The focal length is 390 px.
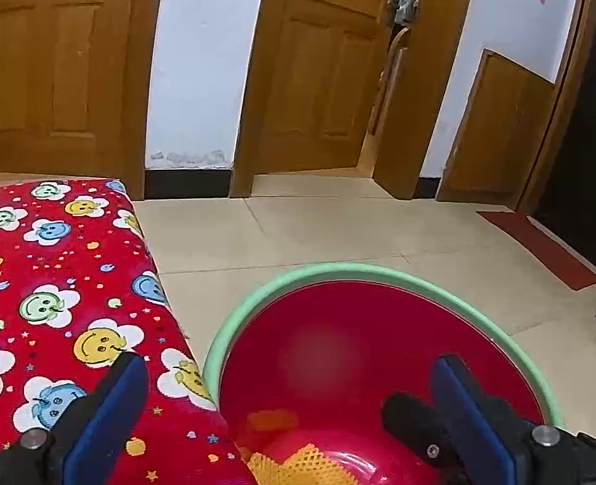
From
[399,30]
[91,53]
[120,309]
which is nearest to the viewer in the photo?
[120,309]

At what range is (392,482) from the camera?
1.225 feet

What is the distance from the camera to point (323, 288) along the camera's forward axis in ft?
1.020

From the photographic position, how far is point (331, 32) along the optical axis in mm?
1677

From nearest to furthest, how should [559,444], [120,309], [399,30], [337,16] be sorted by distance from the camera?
[559,444], [120,309], [337,16], [399,30]

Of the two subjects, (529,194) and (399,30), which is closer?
(399,30)

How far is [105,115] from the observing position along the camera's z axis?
140.9cm

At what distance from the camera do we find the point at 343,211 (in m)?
1.706

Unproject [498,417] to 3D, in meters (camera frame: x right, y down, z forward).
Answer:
(0.048, 0.041, 0.077)

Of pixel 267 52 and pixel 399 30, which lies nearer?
pixel 267 52

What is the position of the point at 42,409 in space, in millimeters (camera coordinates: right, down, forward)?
(-117, 76, 138)

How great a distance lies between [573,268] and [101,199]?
226.4cm

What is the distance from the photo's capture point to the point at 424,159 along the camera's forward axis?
193.8 cm

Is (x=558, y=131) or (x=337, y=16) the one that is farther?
(x=558, y=131)

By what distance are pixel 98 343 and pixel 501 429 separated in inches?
7.34

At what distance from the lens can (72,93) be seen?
1.331 m

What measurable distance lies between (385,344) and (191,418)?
22.4 centimetres

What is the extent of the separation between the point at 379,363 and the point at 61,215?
1.024 feet

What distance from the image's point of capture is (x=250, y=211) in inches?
60.94

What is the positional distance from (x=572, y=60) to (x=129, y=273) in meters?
2.629

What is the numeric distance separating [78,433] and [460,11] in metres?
2.014

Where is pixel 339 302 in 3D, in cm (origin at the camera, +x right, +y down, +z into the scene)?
(3.5, 5.0, 32.2)

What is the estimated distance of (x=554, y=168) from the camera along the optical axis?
2136mm
